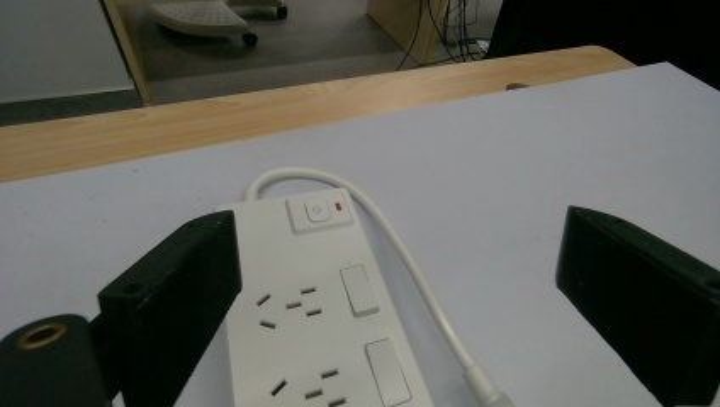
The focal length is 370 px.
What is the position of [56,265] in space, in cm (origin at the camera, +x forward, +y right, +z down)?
(21.5, -17.9, 3.6)

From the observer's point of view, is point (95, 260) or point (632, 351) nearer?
point (632, 351)

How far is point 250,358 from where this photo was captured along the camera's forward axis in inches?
6.72

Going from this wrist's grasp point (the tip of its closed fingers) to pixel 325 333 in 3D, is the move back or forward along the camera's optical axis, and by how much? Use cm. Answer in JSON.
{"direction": "forward", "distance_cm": 6.9}

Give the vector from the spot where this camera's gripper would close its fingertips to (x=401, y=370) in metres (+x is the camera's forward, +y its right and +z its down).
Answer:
(0.061, 0.010, 0.072)

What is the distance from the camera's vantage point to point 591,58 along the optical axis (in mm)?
544

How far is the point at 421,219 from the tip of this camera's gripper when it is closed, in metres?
0.163

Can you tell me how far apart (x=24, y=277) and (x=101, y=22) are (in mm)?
1252

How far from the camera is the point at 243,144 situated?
0.302 metres

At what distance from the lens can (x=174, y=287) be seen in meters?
0.069

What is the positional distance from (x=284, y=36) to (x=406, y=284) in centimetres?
179.3

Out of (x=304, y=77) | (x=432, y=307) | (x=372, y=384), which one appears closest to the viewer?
(x=372, y=384)

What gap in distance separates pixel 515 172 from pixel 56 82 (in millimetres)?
1446

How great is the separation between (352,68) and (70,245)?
1535mm

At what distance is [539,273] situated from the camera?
0.253m

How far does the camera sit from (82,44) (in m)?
1.137

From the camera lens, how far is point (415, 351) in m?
0.208

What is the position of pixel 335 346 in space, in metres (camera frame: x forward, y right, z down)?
(0.179, -0.012, 0.069)

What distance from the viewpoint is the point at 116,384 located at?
0.062 meters

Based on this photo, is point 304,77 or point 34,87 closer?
point 34,87

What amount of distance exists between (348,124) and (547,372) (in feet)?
0.797

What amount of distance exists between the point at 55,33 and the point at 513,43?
1.368m

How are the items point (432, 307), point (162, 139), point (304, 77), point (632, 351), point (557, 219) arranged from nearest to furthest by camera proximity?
point (632, 351) < point (432, 307) < point (557, 219) < point (162, 139) < point (304, 77)

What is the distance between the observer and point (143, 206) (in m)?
0.251

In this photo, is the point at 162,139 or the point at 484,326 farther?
the point at 162,139

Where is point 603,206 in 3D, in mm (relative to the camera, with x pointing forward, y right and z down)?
(307, 204, 2)

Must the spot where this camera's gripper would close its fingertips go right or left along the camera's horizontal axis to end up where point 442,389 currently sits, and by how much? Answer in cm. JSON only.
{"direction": "right", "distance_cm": 3.4}
